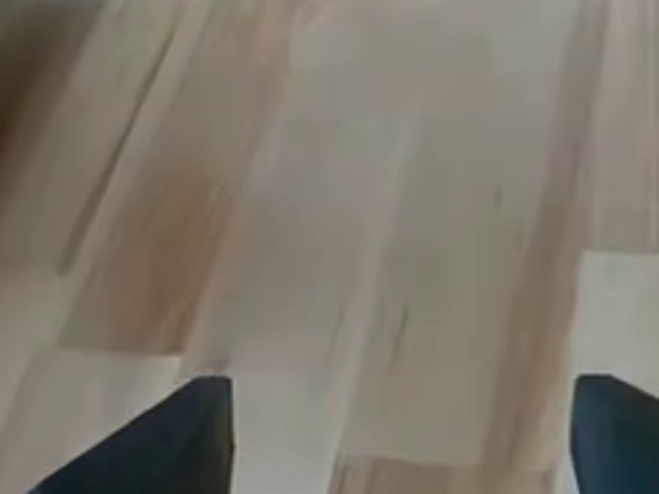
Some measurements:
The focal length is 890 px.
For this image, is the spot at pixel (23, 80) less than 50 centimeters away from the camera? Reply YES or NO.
YES
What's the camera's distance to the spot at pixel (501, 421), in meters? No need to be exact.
0.17 meters
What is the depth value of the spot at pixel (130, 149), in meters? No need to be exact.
0.26 meters
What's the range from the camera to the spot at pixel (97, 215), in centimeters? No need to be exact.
25 centimeters
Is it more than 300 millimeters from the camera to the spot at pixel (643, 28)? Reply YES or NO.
NO
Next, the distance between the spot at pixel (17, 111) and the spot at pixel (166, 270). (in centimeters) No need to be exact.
10 centimeters
